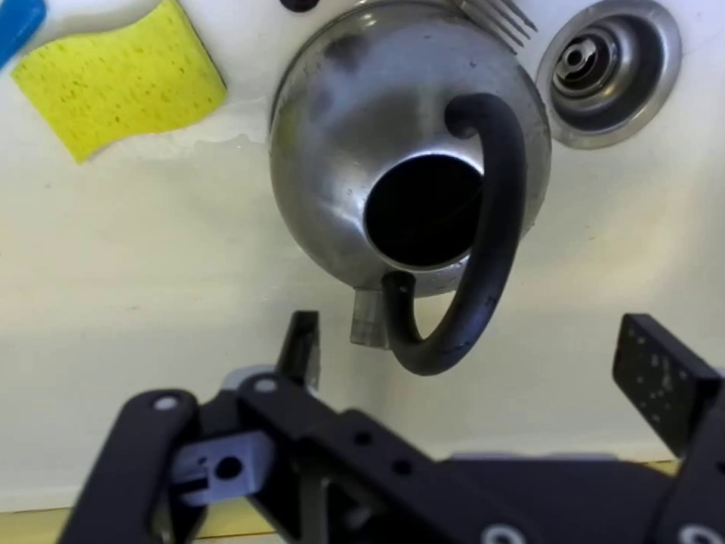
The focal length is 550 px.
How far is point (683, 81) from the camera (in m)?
0.419
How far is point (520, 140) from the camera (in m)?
0.222
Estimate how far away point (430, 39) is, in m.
0.303
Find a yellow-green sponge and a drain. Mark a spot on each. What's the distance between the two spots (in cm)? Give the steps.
Yellow-green sponge: pixel (121, 83), depth ≈ 36.9 cm
Drain: pixel (610, 72), depth ≈ 43.1 cm
Difference in the image plane ≈ 35.5 cm
Depth difference = 43.1 − 36.9 = 6.2 cm
Total distance = √(difference in the image plane² + depth difference²) = √(35.5² + 6.2²) = 36.0 cm
